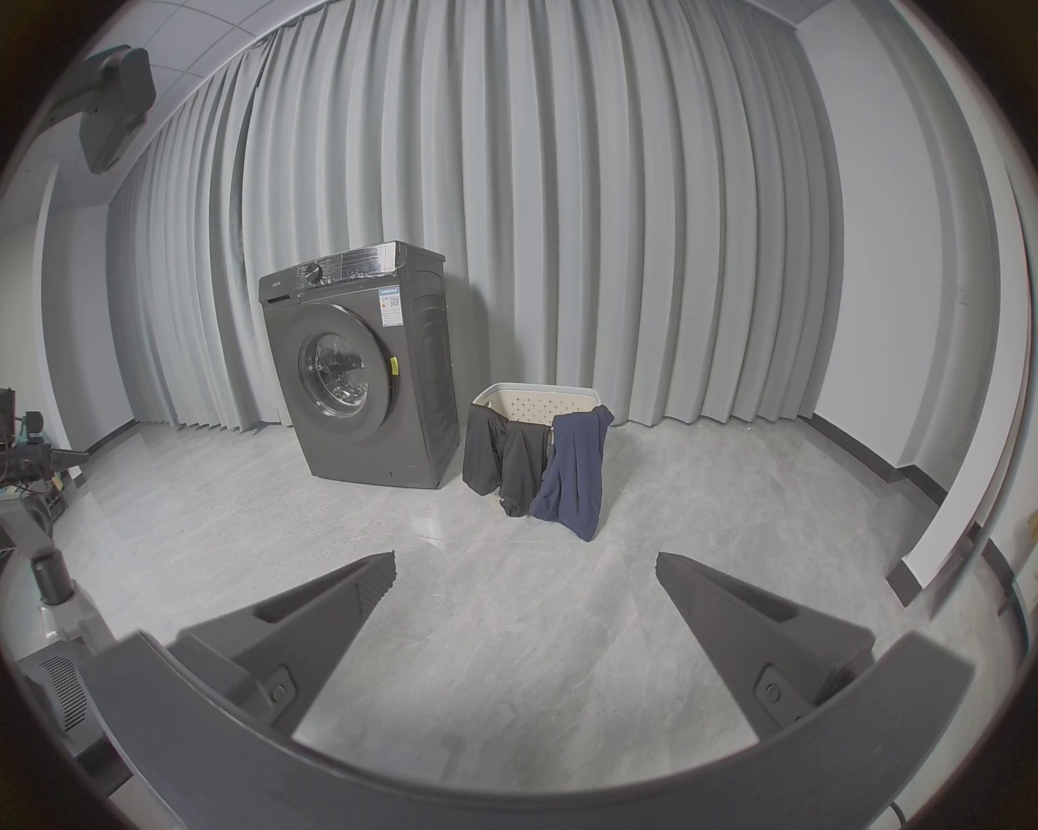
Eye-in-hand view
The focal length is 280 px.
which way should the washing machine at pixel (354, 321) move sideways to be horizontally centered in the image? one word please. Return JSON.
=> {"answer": "right"}
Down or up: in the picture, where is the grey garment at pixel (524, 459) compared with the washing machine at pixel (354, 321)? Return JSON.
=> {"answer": "down"}
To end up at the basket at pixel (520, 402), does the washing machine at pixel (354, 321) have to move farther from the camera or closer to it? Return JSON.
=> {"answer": "farther"}
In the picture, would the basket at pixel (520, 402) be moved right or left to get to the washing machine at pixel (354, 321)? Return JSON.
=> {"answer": "left"}
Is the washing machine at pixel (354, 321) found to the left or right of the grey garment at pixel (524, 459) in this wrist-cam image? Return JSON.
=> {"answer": "left"}
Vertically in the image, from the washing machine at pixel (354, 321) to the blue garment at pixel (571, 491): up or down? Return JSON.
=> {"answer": "down"}
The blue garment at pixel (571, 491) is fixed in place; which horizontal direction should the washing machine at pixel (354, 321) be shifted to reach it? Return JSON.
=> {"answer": "right"}
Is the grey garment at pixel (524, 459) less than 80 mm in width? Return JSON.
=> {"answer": false}
